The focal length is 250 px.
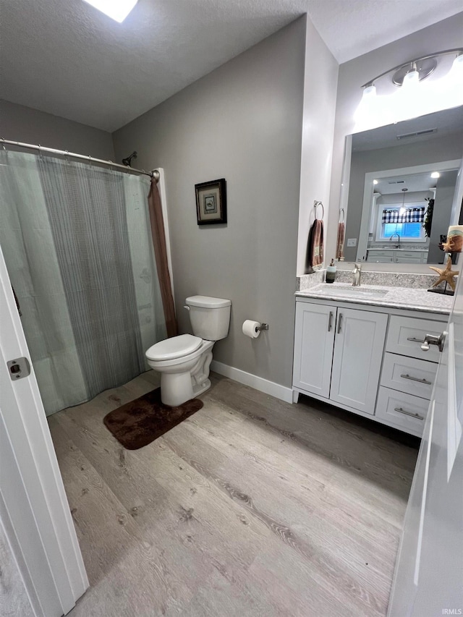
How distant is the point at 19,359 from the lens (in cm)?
65

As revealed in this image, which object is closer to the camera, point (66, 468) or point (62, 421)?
point (66, 468)

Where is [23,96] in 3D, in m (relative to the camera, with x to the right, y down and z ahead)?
(-1.67, -1.71, 1.99)

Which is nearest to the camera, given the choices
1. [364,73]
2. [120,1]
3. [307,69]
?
[120,1]

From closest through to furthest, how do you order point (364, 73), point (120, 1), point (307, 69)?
point (120, 1) < point (307, 69) < point (364, 73)

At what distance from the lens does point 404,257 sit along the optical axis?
70.0 inches

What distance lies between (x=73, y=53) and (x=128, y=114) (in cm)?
75

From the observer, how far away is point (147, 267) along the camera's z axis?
2336 millimetres

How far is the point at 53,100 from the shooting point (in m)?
2.07

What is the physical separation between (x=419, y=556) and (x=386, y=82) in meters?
2.36

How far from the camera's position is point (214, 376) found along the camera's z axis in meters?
2.33

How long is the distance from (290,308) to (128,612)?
159cm

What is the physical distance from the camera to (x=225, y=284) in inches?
82.5

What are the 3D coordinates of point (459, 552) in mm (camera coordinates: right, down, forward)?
(256, 275, 279)

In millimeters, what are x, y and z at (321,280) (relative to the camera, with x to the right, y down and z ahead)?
(721, -226, 1982)

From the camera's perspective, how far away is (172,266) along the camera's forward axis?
250 cm

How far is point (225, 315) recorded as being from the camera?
2082mm

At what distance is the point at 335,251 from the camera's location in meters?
2.02

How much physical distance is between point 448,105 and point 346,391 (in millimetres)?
1856

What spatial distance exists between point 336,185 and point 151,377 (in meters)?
2.28

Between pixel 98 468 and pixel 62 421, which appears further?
pixel 62 421

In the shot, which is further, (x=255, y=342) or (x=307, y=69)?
(x=255, y=342)

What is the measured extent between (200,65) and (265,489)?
269 centimetres
